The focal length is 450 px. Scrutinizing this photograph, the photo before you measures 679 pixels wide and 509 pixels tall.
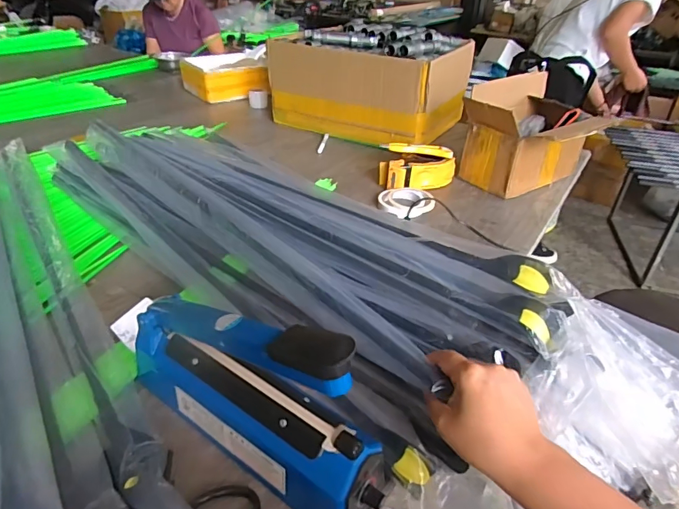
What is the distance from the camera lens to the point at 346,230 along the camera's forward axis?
1.958 feet

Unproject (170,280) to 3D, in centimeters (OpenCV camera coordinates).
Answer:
(-24.3, 3.7, 65.7)

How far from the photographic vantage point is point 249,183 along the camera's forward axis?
753 mm

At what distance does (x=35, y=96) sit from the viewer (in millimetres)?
1347

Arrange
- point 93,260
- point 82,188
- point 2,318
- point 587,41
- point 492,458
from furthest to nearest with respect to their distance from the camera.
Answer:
point 587,41, point 82,188, point 93,260, point 2,318, point 492,458

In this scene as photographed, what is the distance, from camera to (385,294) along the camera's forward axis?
52.8 centimetres

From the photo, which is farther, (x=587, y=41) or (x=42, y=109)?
(x=587, y=41)

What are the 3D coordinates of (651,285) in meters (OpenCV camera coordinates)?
(1.171, 0.115, 1.661)

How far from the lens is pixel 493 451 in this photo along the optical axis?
343mm

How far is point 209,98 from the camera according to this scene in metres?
1.38

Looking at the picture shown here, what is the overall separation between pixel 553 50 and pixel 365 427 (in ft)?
5.33

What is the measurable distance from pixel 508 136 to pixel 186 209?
0.60 m

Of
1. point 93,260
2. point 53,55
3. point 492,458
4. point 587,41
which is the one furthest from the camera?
point 53,55

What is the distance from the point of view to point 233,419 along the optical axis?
1.423ft

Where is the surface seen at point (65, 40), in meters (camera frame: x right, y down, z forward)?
(-1.265, -0.991, 2.095)

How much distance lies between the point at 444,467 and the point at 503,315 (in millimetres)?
153

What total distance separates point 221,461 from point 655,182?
165.3cm

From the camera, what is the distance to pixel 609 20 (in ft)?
4.86

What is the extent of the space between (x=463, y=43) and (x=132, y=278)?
98.5 centimetres

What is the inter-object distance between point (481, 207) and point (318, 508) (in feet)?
2.19

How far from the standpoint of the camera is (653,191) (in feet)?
6.60

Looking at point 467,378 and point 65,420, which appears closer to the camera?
point 467,378
